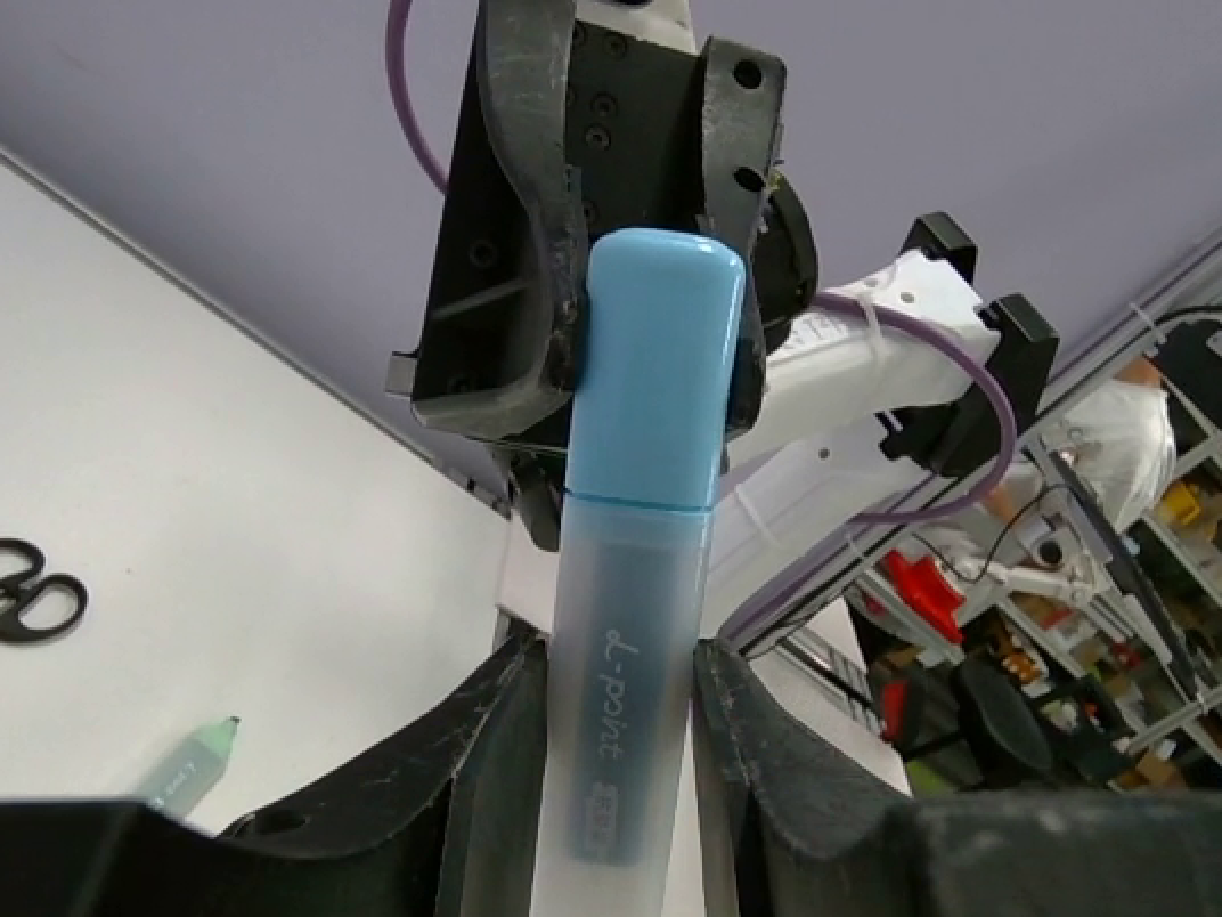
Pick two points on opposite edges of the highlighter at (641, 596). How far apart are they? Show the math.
Real size ~ 2.3 cm
Edge pixels: (557, 587), (700, 603)
Size in the image = sqrt((700 - 557)**2 + (603 - 587)**2) = 144 px
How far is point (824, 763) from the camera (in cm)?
8.9
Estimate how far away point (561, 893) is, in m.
0.154
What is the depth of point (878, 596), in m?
1.592
